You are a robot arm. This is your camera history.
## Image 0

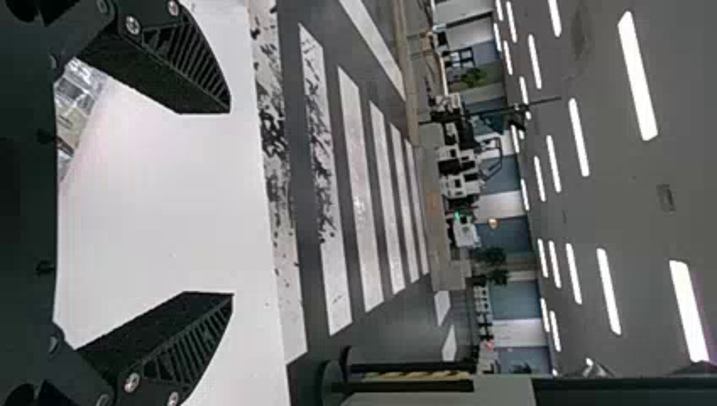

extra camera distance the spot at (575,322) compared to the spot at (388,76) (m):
2.42
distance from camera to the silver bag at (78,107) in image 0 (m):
0.35
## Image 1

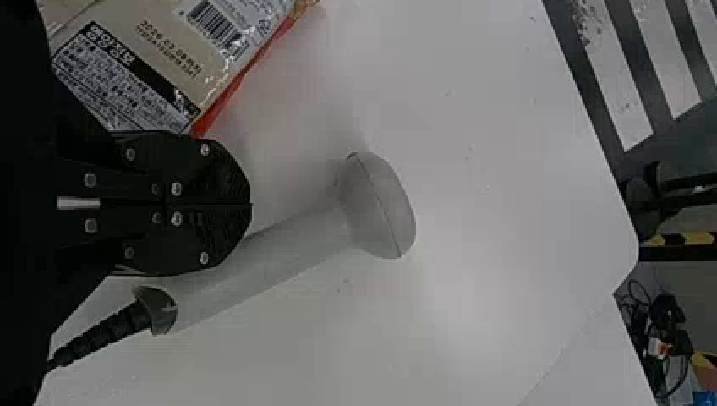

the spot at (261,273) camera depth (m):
0.18
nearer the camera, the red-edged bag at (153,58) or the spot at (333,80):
red-edged bag at (153,58)
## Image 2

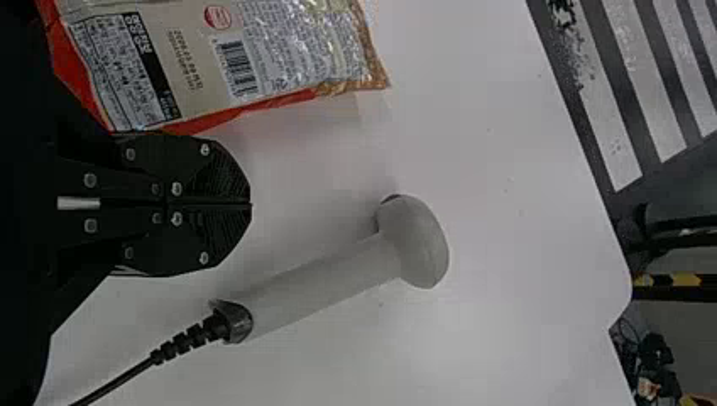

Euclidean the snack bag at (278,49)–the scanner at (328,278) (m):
0.15
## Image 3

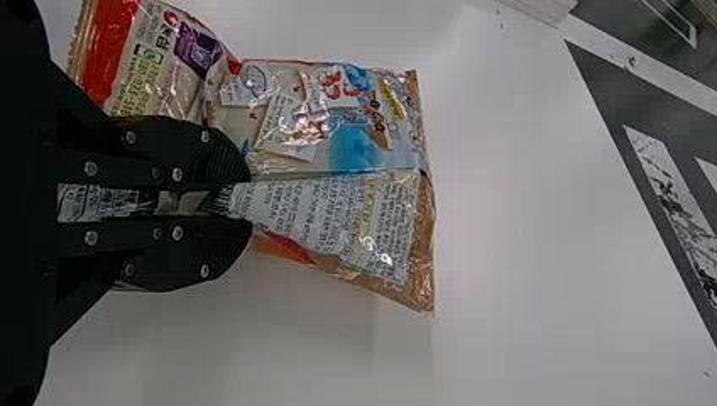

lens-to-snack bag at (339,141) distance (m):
0.21
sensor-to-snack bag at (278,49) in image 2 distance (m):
0.24
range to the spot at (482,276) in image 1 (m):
0.32
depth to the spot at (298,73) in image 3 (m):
0.22
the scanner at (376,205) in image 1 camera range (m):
0.18
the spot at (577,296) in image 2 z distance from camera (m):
0.42
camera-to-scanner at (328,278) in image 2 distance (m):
0.21
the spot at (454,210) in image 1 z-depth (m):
0.32
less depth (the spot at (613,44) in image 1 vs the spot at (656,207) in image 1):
spot at (656,207) in image 1
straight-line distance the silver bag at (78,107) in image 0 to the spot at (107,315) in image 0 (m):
0.20
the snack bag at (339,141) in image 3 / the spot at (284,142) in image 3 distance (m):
0.03
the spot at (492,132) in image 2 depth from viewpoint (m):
0.40
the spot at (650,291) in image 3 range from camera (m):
0.34
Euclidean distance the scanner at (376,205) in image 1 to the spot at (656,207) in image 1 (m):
2.21
